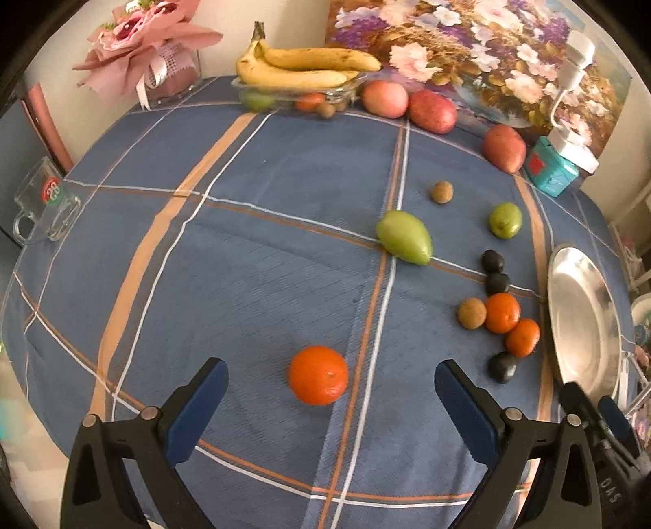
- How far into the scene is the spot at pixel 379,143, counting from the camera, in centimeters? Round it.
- Roughly 27 cm.
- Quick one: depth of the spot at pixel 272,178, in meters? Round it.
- Roughly 0.24 m.
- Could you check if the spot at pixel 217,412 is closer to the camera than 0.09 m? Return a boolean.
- False
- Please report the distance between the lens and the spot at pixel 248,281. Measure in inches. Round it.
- It's roughly 8 in from the lens.
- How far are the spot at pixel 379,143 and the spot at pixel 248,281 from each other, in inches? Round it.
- The distance is about 9 in.
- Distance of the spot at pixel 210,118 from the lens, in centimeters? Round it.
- The camera is 29 cm from the spot at pixel 210,118.
